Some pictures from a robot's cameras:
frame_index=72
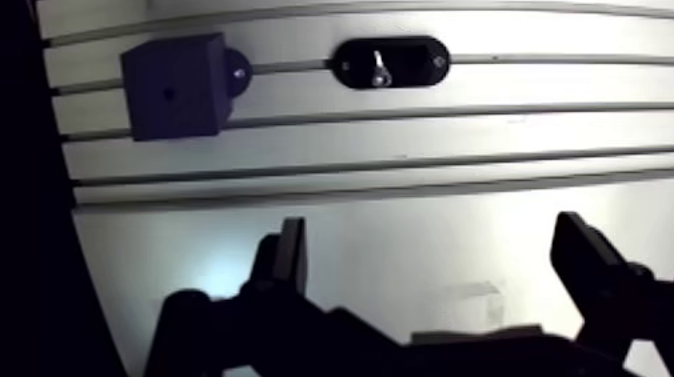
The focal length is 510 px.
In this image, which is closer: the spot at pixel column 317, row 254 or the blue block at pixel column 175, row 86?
the blue block at pixel column 175, row 86
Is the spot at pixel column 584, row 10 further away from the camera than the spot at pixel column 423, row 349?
yes
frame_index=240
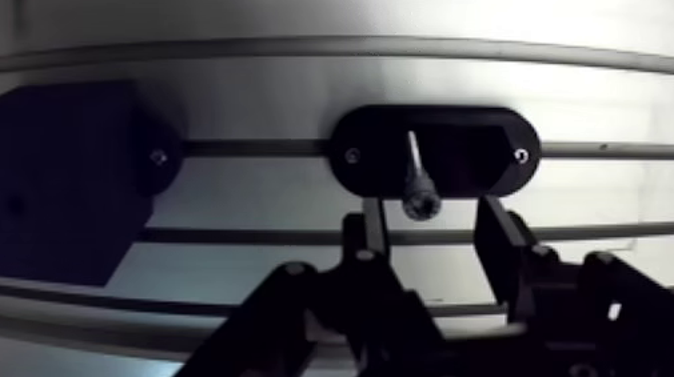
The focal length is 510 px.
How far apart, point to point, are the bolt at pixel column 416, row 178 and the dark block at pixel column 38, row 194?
about 156 mm
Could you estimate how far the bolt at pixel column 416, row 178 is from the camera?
about 205 mm
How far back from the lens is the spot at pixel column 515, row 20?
about 222 mm
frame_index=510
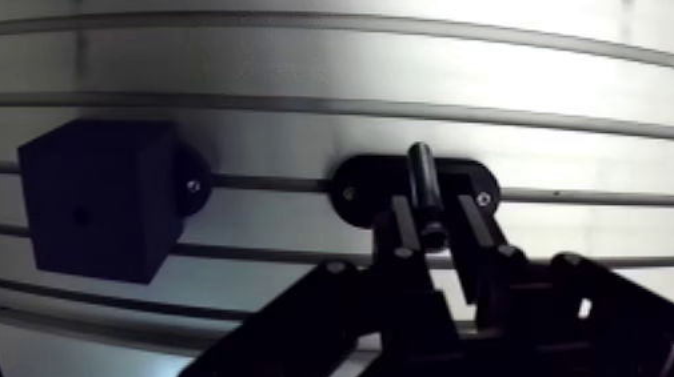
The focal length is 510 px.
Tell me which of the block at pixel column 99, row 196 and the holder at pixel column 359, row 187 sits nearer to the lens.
the block
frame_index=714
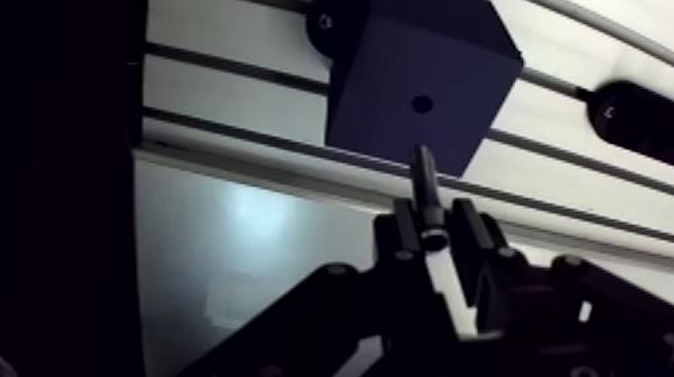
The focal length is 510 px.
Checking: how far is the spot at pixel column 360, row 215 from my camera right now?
about 373 mm
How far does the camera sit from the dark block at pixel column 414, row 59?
about 218 mm
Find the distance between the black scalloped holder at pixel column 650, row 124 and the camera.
about 288 mm
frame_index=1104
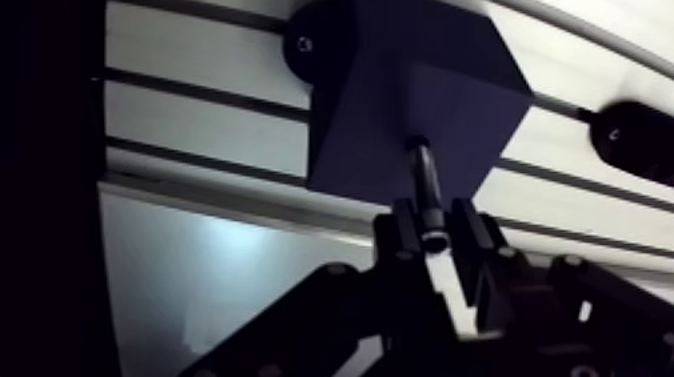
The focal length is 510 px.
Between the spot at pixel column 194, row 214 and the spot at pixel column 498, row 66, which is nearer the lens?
the spot at pixel column 498, row 66
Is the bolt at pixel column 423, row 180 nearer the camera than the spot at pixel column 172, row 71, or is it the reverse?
the bolt at pixel column 423, row 180
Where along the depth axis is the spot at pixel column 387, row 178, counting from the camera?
about 218 mm
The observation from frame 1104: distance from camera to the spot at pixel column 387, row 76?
about 184 mm
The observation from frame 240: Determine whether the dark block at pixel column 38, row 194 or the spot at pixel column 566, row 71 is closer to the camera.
the dark block at pixel column 38, row 194
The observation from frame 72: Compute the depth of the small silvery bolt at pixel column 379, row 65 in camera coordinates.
about 425 mm
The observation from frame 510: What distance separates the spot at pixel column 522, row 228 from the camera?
about 323 mm
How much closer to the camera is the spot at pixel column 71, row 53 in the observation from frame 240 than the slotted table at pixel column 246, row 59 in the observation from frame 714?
66 mm
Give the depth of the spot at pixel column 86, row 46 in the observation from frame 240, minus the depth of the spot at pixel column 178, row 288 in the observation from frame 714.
-219 mm
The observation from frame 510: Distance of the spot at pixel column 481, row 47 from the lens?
about 285 mm
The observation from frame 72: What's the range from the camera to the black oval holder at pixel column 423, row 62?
about 434 mm
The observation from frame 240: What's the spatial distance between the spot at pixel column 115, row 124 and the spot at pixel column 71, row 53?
about 61 mm
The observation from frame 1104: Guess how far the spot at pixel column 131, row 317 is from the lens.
about 414 mm
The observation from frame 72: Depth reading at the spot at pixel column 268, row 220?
about 499 mm
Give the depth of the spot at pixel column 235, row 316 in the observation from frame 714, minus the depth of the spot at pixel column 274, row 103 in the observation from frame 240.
234 mm
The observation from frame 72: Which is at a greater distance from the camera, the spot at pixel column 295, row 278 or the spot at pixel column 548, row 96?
the spot at pixel column 548, row 96
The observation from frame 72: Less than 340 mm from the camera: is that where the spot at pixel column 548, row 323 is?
no
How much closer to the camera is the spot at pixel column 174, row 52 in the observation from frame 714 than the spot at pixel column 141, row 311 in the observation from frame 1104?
108 mm
